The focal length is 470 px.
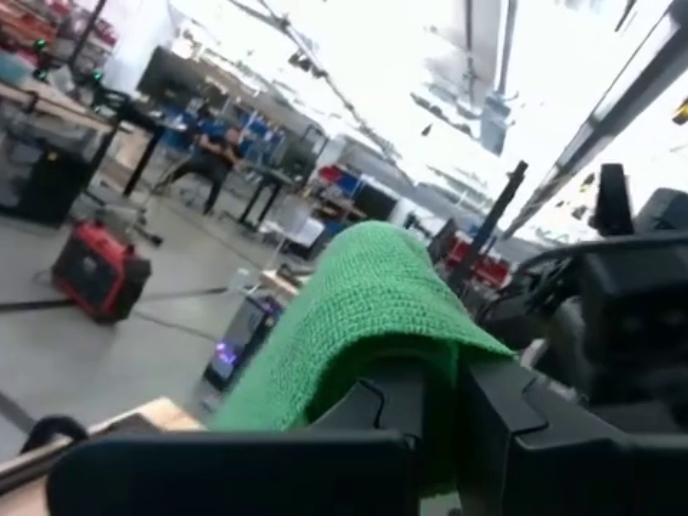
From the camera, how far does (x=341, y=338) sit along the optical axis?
0.085 metres

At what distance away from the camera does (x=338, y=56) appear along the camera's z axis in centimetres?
493.3

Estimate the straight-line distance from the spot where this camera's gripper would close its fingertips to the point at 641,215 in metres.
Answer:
0.236

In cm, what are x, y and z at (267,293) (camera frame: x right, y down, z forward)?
(-42.4, 19.9, 266.7)

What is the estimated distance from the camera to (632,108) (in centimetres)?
225.1

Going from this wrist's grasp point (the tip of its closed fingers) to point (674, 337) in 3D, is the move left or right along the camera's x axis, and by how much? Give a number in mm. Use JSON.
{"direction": "right", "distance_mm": 134}

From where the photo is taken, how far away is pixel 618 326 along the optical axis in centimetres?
20.3

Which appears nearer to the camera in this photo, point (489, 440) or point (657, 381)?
point (489, 440)

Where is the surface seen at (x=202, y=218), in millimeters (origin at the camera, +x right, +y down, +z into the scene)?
(-1614, -454, 5532)

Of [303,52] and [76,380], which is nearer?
[76,380]

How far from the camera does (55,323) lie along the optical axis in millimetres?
2403

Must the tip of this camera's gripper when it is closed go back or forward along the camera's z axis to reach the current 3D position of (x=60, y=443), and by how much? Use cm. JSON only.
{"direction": "forward", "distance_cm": 55.6}

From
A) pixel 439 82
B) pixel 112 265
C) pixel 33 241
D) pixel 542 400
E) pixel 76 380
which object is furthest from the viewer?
pixel 439 82

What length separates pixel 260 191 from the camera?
5319 mm

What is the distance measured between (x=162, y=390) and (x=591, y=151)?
3.003 m

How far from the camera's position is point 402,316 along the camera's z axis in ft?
0.283

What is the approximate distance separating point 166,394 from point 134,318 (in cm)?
72.2

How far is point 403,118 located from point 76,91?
2.936 meters

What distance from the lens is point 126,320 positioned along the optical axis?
9.175ft

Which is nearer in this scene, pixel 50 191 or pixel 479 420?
pixel 479 420

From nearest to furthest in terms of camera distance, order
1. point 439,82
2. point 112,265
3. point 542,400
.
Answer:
point 542,400, point 112,265, point 439,82

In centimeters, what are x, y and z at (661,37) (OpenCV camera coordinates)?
(121.5, -84.3, 166.4)

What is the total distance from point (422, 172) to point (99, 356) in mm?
3538

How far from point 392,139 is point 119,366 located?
3555 millimetres

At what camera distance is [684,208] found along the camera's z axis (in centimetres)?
24.9

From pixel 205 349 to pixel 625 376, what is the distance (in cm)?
298.5

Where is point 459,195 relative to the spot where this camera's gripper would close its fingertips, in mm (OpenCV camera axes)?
(1198, -674, 4690)
